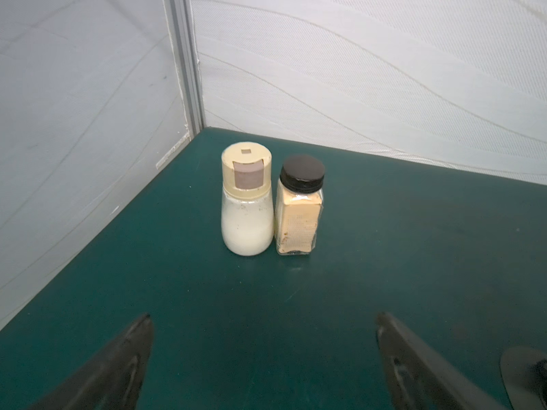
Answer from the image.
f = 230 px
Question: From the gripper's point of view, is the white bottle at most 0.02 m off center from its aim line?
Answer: No

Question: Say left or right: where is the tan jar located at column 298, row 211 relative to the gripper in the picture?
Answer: Right

